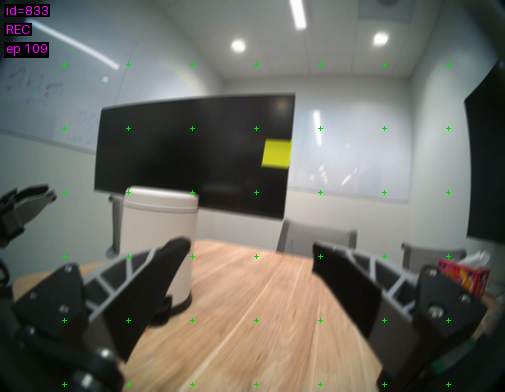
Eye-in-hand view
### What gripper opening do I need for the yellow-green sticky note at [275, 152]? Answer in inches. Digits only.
3.0

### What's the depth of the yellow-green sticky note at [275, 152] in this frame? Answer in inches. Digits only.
21.2

